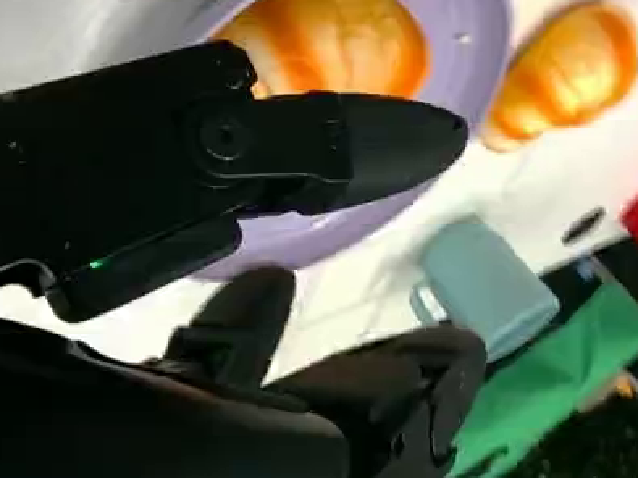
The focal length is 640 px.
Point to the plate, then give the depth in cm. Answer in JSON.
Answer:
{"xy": [467, 8], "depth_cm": 29.4}

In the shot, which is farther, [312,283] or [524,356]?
[524,356]

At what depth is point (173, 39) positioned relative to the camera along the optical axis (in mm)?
238

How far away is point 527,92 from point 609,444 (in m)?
3.827

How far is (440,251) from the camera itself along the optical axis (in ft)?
1.605

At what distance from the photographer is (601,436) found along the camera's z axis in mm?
3599

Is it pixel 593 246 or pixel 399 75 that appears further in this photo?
pixel 593 246

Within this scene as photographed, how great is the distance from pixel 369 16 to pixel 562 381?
93.1cm

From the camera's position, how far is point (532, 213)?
0.570 meters

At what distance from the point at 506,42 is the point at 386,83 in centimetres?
9.7

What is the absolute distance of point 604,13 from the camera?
13.79 inches

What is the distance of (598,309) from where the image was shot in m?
1.081

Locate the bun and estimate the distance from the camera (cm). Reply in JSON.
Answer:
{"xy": [331, 39], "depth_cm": 22.5}

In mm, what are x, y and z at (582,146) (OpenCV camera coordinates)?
(218, -77, 516)

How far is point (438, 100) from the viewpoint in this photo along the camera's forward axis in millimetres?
342

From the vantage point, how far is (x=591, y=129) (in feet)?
1.640

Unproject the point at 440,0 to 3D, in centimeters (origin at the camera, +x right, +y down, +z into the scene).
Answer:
(5.4, -10.6, 28.6)

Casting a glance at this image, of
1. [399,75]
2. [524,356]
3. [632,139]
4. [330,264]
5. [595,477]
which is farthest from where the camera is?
[595,477]

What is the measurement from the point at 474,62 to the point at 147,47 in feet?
0.544
